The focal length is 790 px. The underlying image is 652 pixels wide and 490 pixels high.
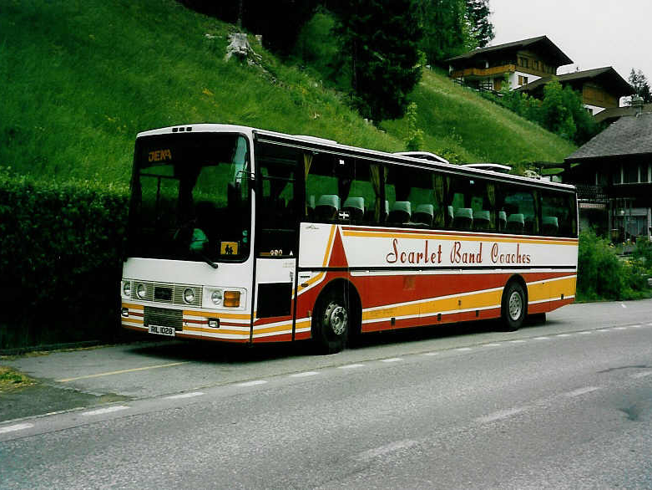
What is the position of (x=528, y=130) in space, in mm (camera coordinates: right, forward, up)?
(18215, 71496, 10234)

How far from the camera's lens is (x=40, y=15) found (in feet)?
92.3

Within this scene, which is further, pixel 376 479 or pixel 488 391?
pixel 488 391

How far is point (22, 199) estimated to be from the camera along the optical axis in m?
11.3

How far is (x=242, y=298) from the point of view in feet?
35.3

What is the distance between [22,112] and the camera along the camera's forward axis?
1917 centimetres

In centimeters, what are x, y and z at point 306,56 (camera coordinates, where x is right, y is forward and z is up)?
(-135, 5574, 1323)

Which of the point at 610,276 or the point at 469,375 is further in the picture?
the point at 610,276

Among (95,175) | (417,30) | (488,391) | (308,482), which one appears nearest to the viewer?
(308,482)

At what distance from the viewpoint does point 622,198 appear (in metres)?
54.0

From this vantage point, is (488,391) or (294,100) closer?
(488,391)

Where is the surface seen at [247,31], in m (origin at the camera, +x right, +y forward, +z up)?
(-4.58, 46.22, 12.44)

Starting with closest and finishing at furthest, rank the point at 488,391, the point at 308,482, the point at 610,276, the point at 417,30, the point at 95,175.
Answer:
the point at 308,482, the point at 488,391, the point at 95,175, the point at 610,276, the point at 417,30

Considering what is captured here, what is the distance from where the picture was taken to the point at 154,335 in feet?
37.0

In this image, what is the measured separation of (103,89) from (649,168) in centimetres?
4094

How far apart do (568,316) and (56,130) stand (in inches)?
547

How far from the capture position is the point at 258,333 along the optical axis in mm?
10957

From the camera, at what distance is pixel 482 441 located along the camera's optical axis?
694cm

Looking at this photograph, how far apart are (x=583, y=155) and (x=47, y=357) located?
5113 cm

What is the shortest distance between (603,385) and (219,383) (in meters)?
4.76

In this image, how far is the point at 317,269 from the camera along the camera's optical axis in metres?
12.1

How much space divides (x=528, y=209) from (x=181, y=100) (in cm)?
1384

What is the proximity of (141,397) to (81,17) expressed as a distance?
26.2 metres
